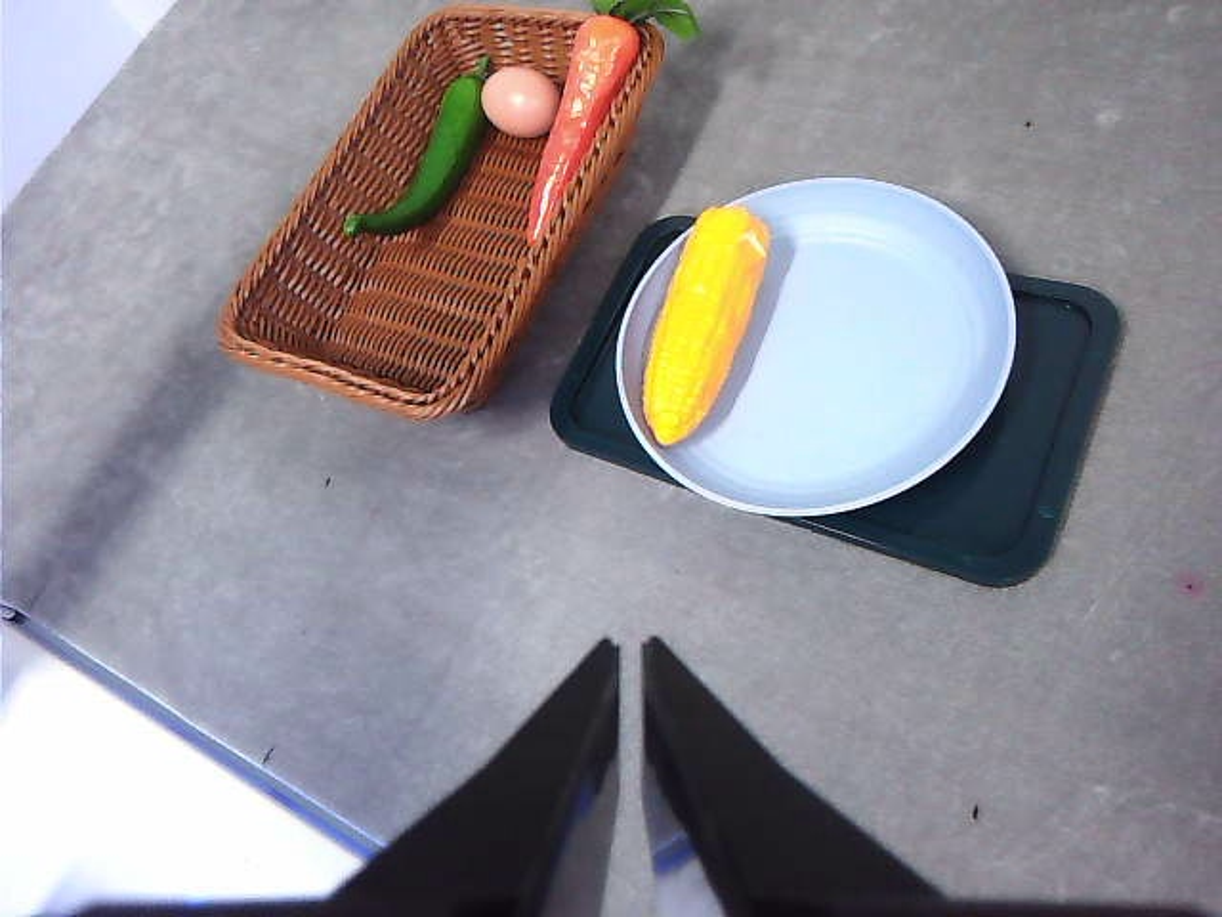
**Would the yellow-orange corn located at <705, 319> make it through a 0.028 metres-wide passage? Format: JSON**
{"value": false}

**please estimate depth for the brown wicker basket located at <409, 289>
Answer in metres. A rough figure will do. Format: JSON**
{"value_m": 0.56}

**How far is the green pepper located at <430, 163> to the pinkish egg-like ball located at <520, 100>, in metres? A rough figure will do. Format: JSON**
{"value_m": 0.07}

